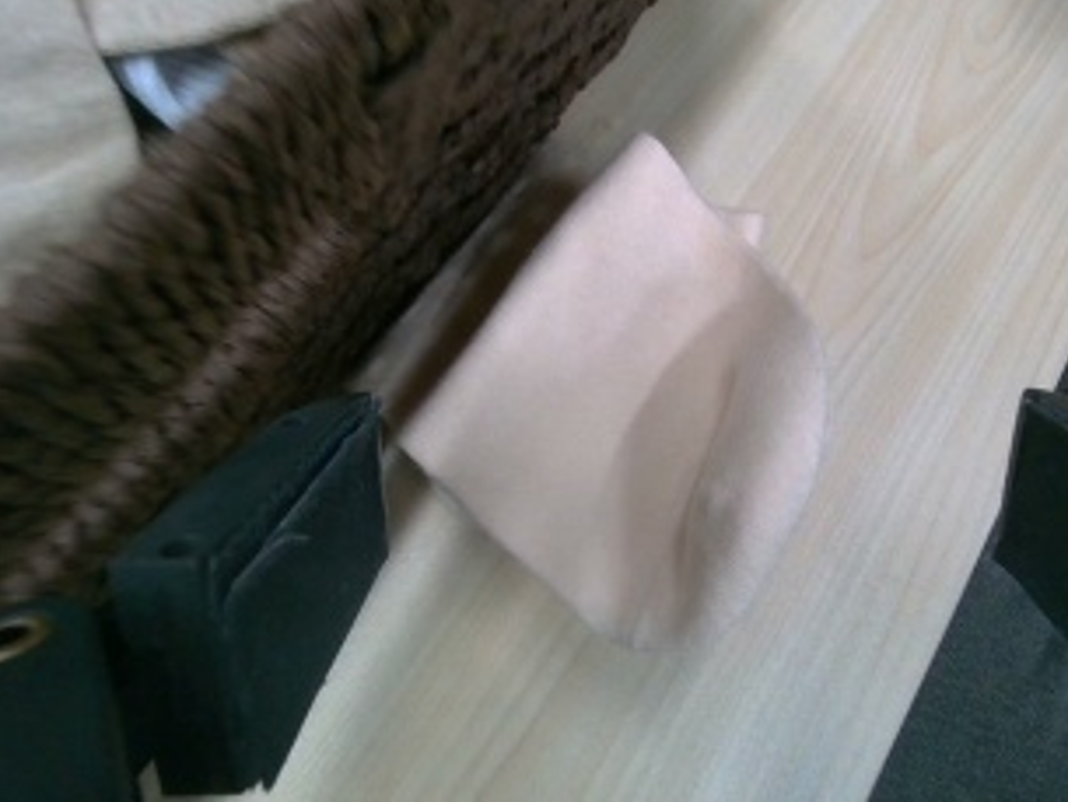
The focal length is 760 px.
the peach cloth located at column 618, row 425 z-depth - 152 mm
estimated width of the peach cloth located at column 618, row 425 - 71 mm
